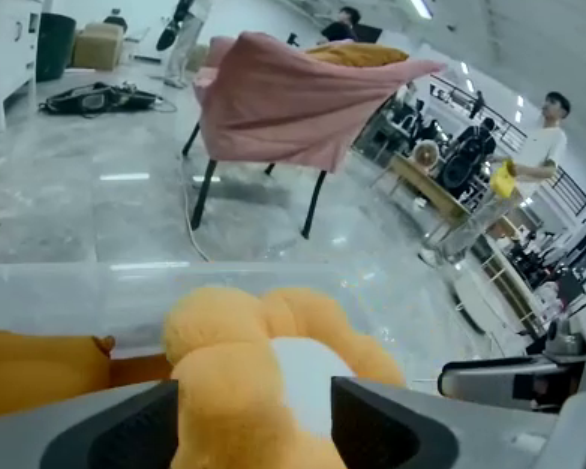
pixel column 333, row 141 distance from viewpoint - 78.0 cm
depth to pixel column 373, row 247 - 130.9 cm
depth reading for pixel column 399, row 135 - 417.4 cm
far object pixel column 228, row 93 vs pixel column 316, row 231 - Pixel column 316, row 231
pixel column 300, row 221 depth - 111.1 cm
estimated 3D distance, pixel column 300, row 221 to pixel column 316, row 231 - 9.5 cm
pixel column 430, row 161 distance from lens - 218.5 cm
